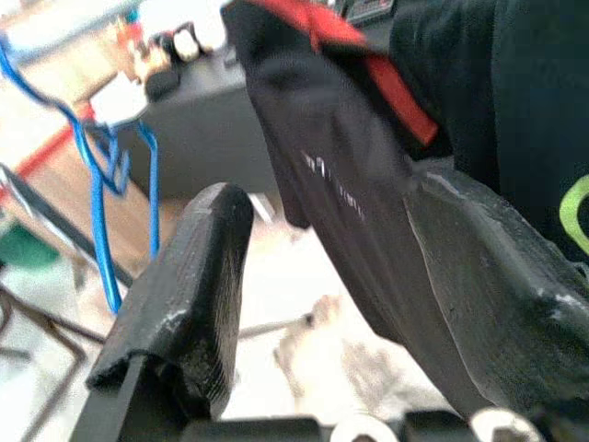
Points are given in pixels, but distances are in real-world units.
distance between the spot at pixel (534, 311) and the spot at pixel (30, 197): 53.6 centimeters.
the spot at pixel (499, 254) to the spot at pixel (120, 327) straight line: 6.5 centimeters.
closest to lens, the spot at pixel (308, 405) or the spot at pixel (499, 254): The spot at pixel (499, 254).
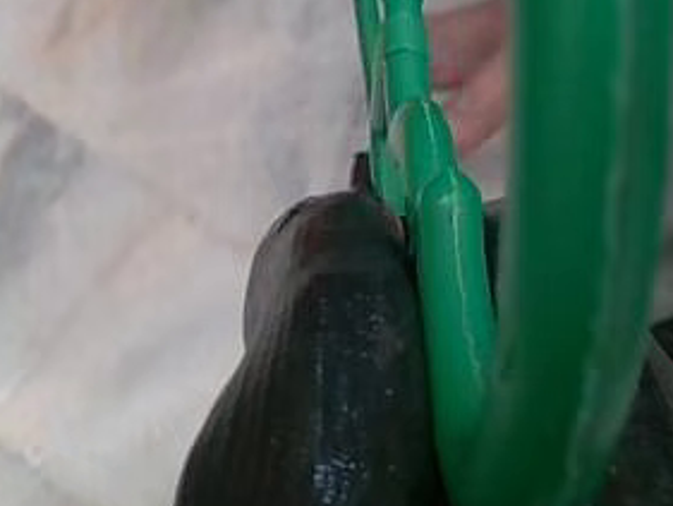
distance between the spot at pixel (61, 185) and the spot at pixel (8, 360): 18.3 centimeters.
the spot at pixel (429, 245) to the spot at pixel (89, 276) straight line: 90.1 centimeters.
